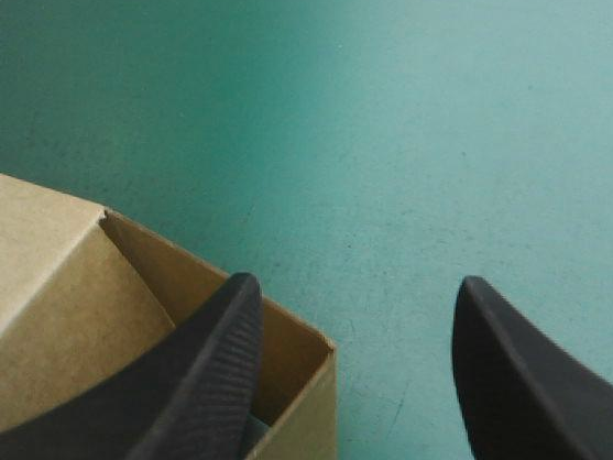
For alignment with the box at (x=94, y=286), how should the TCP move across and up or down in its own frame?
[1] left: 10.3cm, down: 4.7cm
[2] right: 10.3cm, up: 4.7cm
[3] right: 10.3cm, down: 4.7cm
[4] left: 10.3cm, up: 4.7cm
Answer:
1
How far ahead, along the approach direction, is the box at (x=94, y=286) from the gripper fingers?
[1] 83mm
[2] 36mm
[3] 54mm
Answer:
1
